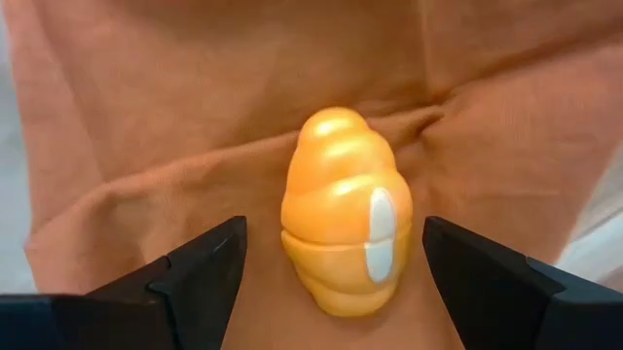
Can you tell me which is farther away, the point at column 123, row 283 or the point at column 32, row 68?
the point at column 32, row 68
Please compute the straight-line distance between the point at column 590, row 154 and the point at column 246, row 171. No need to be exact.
108 millimeters
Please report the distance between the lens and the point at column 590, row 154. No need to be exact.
92 millimeters
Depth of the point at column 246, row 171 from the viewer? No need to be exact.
113 millimeters
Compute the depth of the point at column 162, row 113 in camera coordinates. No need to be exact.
109 millimeters
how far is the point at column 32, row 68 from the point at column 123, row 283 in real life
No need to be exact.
88 millimeters
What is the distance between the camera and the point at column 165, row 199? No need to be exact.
109 millimeters
